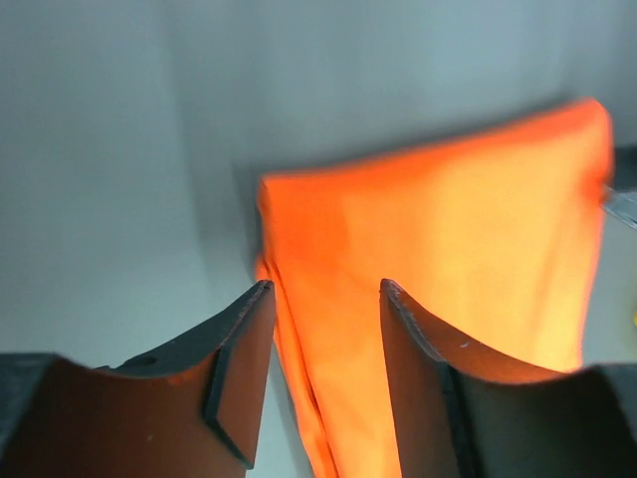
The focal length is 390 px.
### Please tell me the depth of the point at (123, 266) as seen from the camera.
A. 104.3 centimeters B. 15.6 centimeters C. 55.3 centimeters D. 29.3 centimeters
B.

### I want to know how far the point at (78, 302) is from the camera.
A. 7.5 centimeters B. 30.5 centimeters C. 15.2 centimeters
C.

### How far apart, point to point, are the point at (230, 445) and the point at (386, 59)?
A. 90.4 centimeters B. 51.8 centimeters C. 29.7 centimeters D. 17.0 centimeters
D.

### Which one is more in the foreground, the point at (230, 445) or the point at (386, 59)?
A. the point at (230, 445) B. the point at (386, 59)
A.

